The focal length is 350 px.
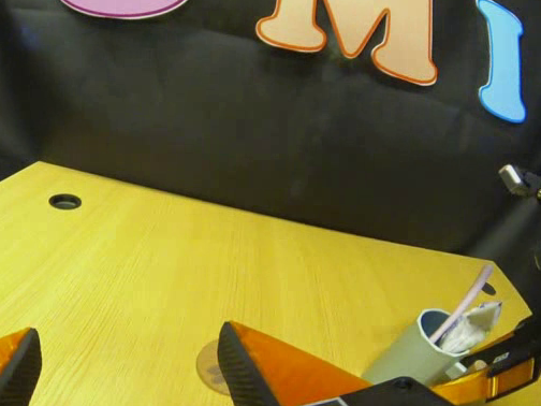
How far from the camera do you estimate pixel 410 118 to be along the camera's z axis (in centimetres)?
60.2

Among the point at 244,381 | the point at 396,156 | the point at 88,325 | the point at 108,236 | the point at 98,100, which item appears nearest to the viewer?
the point at 244,381

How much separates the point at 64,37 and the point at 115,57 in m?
0.102

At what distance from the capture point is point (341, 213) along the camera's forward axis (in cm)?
67.6

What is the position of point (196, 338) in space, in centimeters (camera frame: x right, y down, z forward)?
(-6.3, 15.4, 31.6)

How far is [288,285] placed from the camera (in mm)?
462

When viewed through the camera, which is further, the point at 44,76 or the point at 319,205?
the point at 319,205

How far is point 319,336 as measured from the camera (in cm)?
38.9

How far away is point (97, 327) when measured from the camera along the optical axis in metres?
0.277

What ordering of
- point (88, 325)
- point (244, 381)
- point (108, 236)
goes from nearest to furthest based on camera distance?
1. point (244, 381)
2. point (88, 325)
3. point (108, 236)

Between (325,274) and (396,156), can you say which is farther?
(396,156)

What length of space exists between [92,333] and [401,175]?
0.608 m

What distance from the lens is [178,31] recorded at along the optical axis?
1.547 feet

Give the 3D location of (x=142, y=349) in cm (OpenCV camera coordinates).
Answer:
(-10.6, 15.7, 27.6)

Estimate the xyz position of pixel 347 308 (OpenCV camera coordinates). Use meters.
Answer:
(0.120, 0.165, 0.467)

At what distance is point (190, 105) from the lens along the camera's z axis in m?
0.535

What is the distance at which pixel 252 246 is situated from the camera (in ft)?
1.736

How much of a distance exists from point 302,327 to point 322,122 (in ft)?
1.222

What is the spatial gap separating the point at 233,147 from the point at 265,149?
5.7 cm

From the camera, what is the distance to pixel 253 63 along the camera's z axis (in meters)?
0.519

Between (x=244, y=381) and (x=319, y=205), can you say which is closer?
(x=244, y=381)

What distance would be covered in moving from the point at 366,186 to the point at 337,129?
140 millimetres

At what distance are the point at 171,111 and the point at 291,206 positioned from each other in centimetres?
29.5
